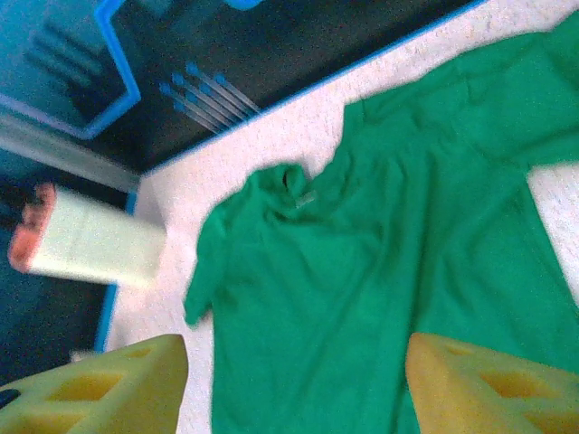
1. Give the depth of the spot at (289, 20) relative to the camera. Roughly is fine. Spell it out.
Forty-five centimetres.
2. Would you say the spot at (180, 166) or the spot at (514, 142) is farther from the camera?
The spot at (180, 166).
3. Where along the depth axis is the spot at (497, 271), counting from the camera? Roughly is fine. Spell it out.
Twenty-nine centimetres.
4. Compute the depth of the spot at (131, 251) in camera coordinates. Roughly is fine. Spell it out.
Sixty-two centimetres.
